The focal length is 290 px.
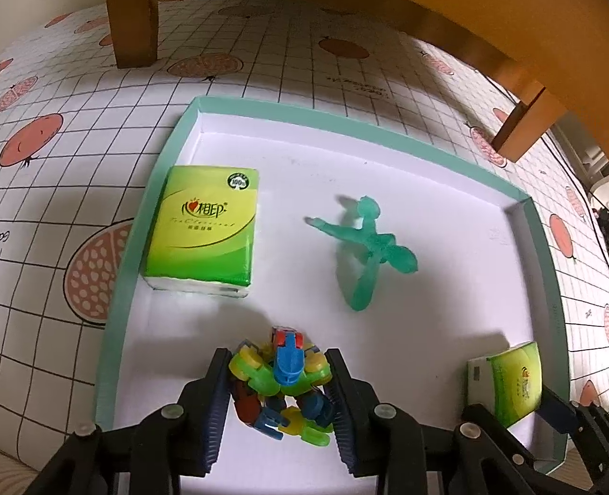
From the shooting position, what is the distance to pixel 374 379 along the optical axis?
137 mm

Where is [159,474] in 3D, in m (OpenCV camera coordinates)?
(-0.031, 0.050, 0.044)

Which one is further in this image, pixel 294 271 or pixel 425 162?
pixel 425 162

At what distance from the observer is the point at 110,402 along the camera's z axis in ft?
0.29

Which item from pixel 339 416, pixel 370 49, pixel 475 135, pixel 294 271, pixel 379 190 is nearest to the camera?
pixel 339 416

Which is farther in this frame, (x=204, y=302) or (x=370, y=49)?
(x=370, y=49)

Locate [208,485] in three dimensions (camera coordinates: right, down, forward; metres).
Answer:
(-0.041, 0.107, 0.095)

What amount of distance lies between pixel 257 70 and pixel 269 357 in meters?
0.26

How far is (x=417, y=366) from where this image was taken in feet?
0.48

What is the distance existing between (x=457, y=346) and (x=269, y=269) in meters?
0.12

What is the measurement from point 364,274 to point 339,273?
1.6 cm

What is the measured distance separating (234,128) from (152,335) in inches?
5.60

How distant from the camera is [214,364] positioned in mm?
97

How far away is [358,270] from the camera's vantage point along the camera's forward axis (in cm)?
16.3

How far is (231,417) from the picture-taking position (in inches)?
4.46

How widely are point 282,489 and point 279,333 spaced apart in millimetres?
81

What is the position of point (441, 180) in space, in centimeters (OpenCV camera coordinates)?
(11.2, -5.7, 21.8)

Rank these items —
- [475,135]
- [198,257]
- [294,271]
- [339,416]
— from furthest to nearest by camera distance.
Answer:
[475,135], [294,271], [198,257], [339,416]

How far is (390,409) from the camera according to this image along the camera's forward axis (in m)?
0.07

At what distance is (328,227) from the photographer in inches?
6.62

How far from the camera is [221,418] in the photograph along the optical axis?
83 mm

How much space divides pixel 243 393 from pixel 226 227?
0.236 feet

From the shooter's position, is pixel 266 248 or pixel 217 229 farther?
pixel 266 248
